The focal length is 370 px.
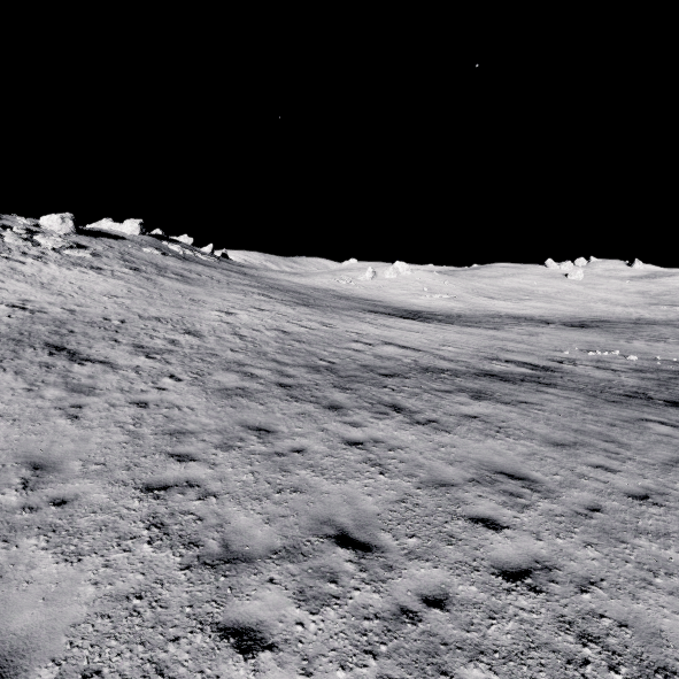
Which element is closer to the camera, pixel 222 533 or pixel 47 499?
pixel 222 533

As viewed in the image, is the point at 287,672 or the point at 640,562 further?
the point at 640,562

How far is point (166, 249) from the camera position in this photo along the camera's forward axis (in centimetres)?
5326

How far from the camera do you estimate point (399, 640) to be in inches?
160

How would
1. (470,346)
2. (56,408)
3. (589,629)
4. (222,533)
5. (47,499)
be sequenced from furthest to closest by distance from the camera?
1. (470,346)
2. (56,408)
3. (47,499)
4. (222,533)
5. (589,629)

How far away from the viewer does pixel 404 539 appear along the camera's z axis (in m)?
5.61

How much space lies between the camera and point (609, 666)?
12.9 ft

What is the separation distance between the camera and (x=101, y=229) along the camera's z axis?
52.5 m

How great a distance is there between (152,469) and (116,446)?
1.31 metres

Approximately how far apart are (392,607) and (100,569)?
3725 mm

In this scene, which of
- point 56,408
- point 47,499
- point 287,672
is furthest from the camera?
point 56,408

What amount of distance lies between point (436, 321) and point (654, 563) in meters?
28.2

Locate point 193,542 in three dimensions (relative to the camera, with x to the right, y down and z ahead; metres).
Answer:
(-2.08, 2.91, 5.25)

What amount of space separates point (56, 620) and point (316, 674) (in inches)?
114

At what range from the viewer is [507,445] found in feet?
29.6

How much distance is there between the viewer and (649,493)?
7.37 meters

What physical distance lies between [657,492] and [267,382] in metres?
10.3

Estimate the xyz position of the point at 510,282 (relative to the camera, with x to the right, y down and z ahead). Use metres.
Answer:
(36.60, -12.17, 78.12)

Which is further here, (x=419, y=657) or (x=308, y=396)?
(x=308, y=396)

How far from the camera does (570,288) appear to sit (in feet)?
248

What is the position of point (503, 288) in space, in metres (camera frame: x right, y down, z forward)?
(31.33, -9.54, 69.66)

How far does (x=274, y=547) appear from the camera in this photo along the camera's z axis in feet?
17.3

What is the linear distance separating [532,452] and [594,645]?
4.99 metres
